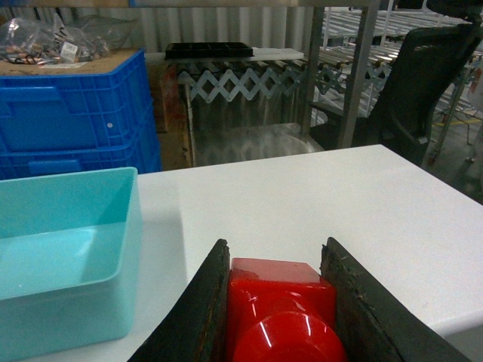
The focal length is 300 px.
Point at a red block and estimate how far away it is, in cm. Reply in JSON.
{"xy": [281, 309], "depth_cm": 7.5}
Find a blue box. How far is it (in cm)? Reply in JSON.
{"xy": [69, 298], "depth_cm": 28.5}
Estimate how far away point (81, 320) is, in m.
0.31
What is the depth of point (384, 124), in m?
1.29
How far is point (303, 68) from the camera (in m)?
1.66
